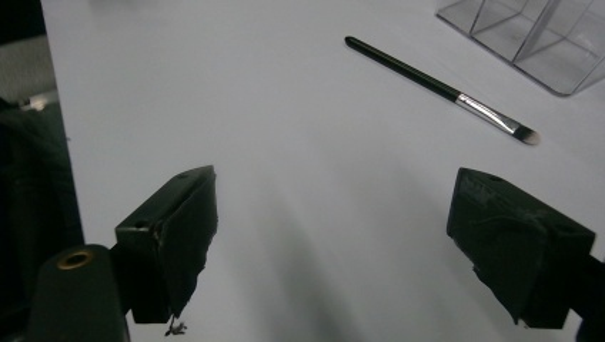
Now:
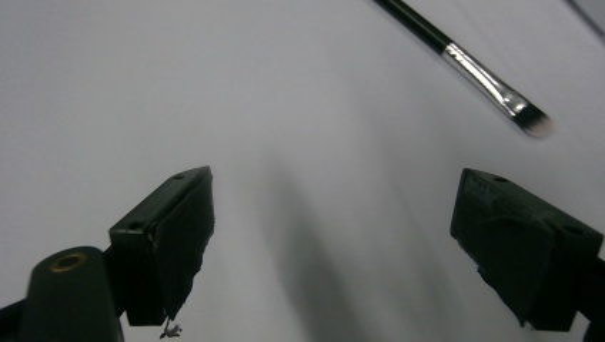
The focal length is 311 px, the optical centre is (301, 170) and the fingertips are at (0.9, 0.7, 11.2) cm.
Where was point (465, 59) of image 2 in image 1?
[473, 102]
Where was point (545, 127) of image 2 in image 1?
[536, 137]
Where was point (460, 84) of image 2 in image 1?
[473, 117]
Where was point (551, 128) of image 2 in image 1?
[540, 139]
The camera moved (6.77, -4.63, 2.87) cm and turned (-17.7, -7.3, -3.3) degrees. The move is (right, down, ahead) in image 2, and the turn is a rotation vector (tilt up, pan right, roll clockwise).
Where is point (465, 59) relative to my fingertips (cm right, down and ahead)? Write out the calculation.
Match in image 1: (473, 102)
Lens distortion: small
Corrected for the turn = (473, 102) rotated by (17.7, 7.3, 3.3) degrees = (565, -8)
Parallax in x = 565 - 465 = 100 px
Pixels from centre = 565 - 301 = 264 px
Depth = (focal length * move right - pixels from centre * move ahead) / parallax = (311 * 6.77 - 264 * 2.87) / 100 = (2105.47 - 757.68) / 100 = 1347.79 / 100 = 13.5 cm
Right of the camera = (x - centre x) * depth / focal length = (465 - 301) * 13.5 / 311 = 7.1 cm
Down from the camera = (y - centre y) * depth / focal length = (59 - 170) * 13.5 / 311 = -4.8 cm
Offset = (right, down, depth) - fingertips = (7.1, -4.8, 13.5) - (0.9, 0.7, 11.2) = (6.2, -5.5, 2.3) cm
Between the fingers? no
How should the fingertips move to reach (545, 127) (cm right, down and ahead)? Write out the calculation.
Match in image 1: (536, 137)
Lens distortion: small
Corrected for the turn = (536, 137) rotated by (17.7, 7.3, 3.3) degrees = (635, 41)
Parallax in x = 635 - 545 = 90 px
Pixels from centre = 635 - 301 = 334 px
Depth = (focal length * move right - pixels from centre * move ahead) / parallax = (311 * 6.77 - 334 * 2.87) / 90 = (2105.47 - 958.58) / 90 = 1146.89 / 90 = 12.7 cm
Right of the camera = (x - centre x) * depth / focal length = (545 - 301) * 12.7 / 311 = 10.0 cm
Down from the camera = (y - centre y) * depth / focal length = (127 - 170) * 12.7 / 311 = -1.8 cm
Offset = (right, down, depth) - fingertips = (10.0, -1.8, 12.7) - (0.9, 0.7, 11.2) = (9.1, -2.5, 1.5) cm
Between the fingers? no
